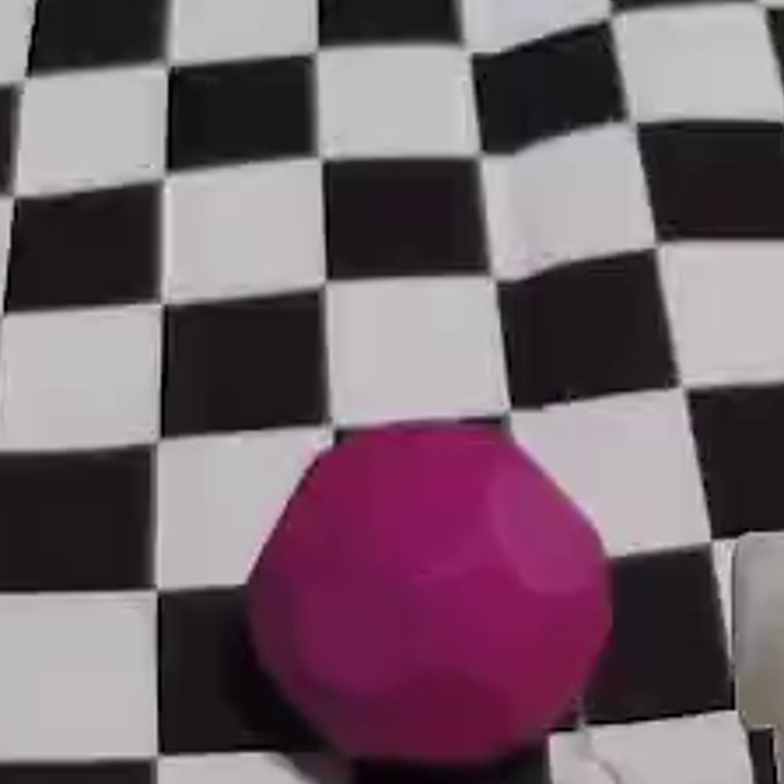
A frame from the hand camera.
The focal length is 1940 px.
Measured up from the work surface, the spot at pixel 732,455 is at 0 mm.
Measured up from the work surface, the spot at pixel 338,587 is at 29 mm.
